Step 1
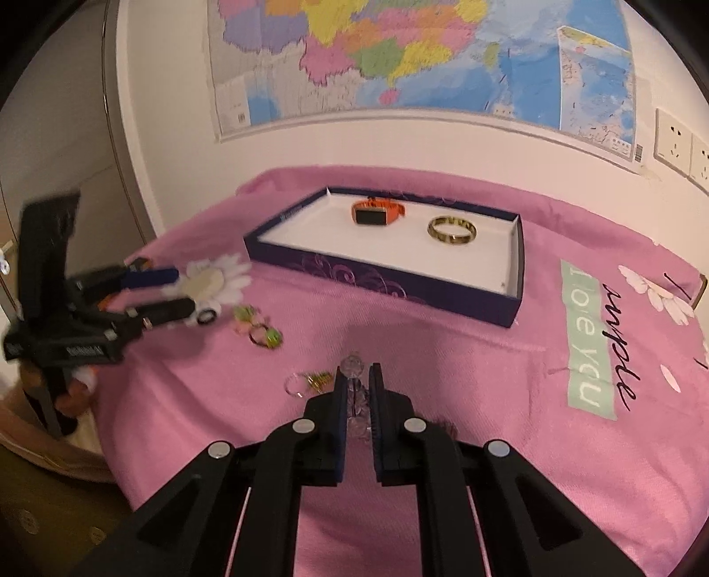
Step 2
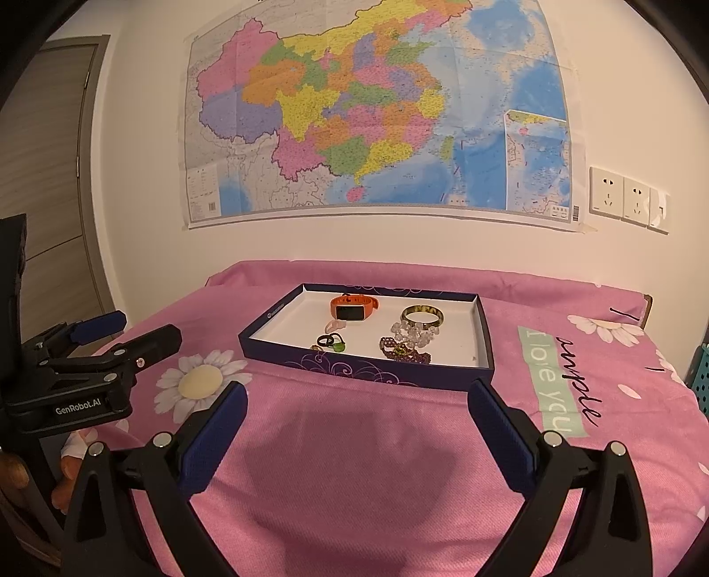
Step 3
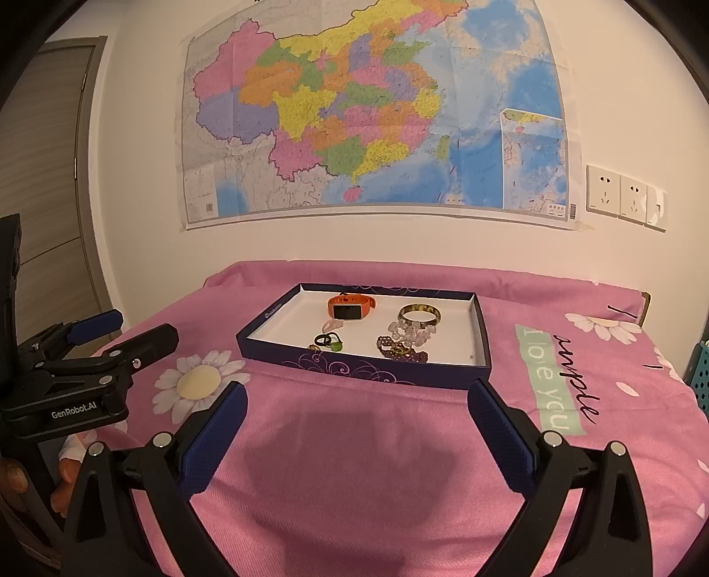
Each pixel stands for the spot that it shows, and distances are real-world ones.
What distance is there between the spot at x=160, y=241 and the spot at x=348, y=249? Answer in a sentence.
They're about 0.668 m apart.
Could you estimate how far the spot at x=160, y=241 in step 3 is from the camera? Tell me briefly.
Approximately 0.714 m.
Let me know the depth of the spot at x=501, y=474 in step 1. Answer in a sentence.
The depth is 0.053 m.
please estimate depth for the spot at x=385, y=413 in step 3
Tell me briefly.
Approximately 0.239 m.
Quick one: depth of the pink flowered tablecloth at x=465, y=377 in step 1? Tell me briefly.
Around 0.171 m.
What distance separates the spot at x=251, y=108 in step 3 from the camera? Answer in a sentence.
I'd say 0.455 m.
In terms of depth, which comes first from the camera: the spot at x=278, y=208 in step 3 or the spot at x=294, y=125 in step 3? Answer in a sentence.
The spot at x=294, y=125 in step 3 is closest.
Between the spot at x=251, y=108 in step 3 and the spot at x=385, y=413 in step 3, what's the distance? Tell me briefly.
Approximately 0.637 m.
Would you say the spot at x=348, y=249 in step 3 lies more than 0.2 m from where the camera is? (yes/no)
yes
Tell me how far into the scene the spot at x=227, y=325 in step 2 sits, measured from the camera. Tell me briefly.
About 0.408 m from the camera.
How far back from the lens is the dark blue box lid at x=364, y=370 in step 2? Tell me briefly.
0.276 m, roughly.
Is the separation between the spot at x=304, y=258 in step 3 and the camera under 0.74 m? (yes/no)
yes
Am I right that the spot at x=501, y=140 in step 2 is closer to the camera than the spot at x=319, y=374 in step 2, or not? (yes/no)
no
